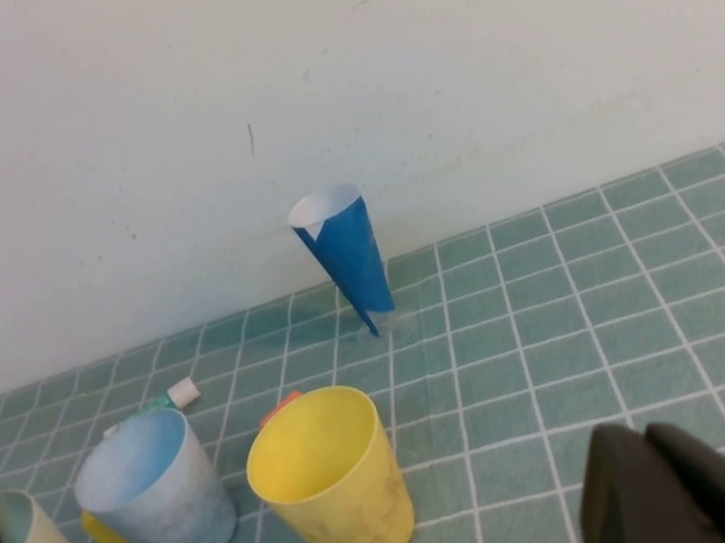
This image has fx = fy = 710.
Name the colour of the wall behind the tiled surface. White
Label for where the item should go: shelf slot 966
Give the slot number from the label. 966
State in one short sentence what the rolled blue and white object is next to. It is next to the white wall.
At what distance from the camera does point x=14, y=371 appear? 720 mm
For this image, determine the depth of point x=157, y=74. 552 mm
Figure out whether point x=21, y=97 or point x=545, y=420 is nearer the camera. Point x=545, y=420
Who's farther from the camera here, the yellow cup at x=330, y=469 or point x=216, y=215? Point x=216, y=215
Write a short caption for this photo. Containers on a tiled counter
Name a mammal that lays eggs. The platypus is a mammal that lays eggs.
